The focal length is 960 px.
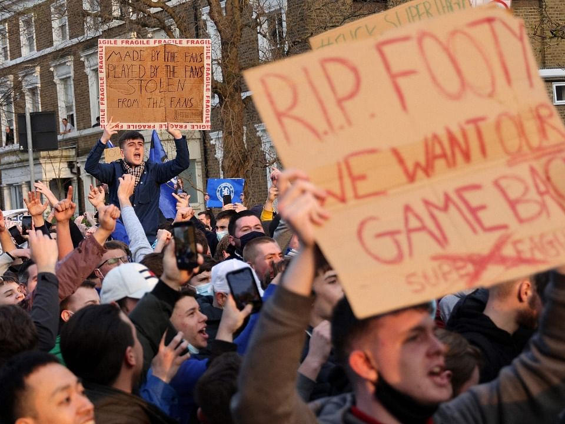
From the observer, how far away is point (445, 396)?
2550 millimetres

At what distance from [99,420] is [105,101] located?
6.78 m

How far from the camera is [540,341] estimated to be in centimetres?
261

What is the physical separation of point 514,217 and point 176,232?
1.55 m

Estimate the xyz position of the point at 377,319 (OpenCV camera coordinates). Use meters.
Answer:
(0.26, 0.29, 2.64)

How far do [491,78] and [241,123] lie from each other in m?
14.7

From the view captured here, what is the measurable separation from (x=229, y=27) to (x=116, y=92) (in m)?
7.92

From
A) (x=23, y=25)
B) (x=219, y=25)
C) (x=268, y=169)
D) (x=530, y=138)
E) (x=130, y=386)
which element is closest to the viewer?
(x=530, y=138)

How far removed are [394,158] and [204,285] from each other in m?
3.73

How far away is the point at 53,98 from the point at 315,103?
3722 centimetres

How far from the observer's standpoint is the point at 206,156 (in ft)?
90.2

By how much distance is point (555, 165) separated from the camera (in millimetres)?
2445

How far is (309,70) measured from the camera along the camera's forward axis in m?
2.44

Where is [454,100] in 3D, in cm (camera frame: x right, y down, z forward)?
(44, -29, 247)

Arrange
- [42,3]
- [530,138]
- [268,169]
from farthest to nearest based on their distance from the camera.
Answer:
[42,3]
[268,169]
[530,138]

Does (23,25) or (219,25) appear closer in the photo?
(219,25)

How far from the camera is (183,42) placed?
33.6ft

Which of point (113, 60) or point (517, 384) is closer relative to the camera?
point (517, 384)

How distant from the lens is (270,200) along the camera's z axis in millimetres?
9430

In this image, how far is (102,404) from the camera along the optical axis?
342cm

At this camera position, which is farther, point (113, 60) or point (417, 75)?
point (113, 60)

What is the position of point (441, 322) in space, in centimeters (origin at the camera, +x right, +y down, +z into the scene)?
(74, 51, 450)

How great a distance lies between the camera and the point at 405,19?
555cm
